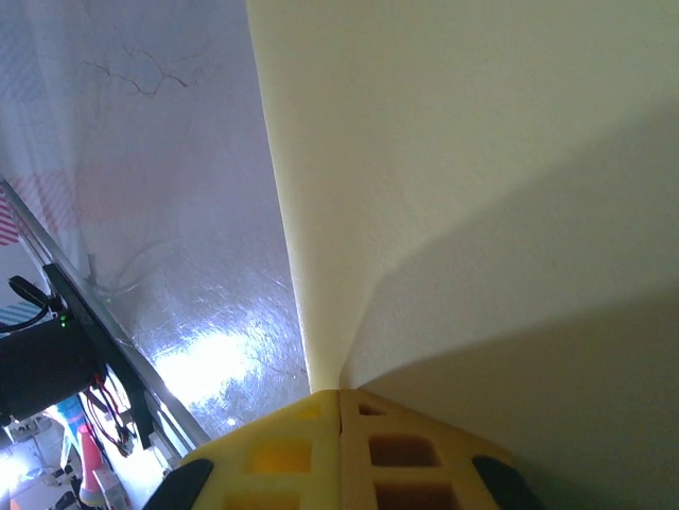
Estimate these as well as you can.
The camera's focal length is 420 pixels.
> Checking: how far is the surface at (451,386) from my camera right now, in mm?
69 mm
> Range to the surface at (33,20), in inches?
6.6 in
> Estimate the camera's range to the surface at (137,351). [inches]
9.6 in
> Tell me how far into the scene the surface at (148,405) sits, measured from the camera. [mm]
276 mm
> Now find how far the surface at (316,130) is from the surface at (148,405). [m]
0.267 m
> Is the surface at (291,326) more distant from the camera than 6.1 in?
No
